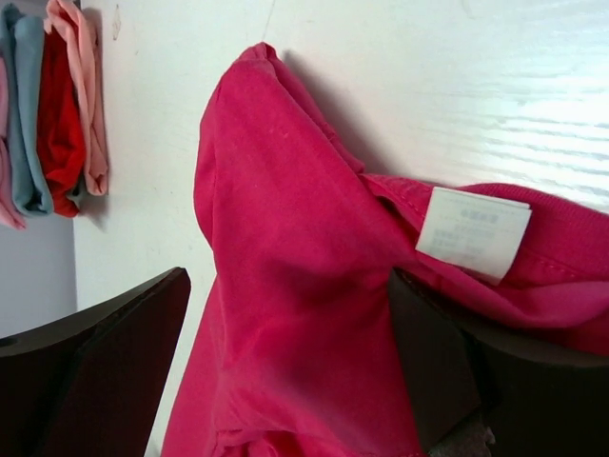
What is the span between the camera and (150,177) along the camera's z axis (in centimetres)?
34.8

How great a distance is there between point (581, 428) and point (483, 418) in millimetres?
23

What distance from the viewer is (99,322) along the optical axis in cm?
8.7

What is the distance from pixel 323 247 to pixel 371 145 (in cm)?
4.7

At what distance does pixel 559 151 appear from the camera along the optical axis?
0.104m

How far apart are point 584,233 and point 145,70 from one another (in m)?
0.354

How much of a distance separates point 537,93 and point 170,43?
10.73 inches

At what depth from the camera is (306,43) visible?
0.576 ft

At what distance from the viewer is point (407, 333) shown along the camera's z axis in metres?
0.125

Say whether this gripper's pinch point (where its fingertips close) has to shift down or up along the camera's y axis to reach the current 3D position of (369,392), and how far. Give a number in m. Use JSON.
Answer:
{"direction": "down", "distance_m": 0.041}

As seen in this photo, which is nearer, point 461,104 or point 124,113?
point 461,104

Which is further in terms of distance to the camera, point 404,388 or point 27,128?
point 27,128

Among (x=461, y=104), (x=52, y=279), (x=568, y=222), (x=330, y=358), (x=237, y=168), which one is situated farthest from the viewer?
(x=52, y=279)

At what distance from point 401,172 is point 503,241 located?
50 millimetres

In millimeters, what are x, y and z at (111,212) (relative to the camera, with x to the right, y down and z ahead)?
(-240, -27, 460)

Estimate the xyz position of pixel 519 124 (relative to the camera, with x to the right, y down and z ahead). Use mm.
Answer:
(65, -33, 111)

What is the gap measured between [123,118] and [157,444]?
0.359m

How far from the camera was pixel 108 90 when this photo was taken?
0.421 meters

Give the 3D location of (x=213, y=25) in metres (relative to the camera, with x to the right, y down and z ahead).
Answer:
(-0.059, -0.134, 0.237)

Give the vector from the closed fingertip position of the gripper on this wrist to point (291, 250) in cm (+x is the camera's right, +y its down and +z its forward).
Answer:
(0.1, -1.0, 0.4)

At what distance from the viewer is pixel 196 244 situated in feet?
0.943

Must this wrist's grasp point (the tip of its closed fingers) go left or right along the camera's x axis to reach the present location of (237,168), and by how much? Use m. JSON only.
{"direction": "left", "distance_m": 0.024}

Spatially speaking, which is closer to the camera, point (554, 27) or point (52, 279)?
point (554, 27)

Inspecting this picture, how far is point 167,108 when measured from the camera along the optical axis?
0.304m

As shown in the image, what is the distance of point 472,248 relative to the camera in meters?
0.110

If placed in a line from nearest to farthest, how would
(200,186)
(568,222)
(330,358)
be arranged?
(568,222)
(330,358)
(200,186)

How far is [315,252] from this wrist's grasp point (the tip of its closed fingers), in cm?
1.4
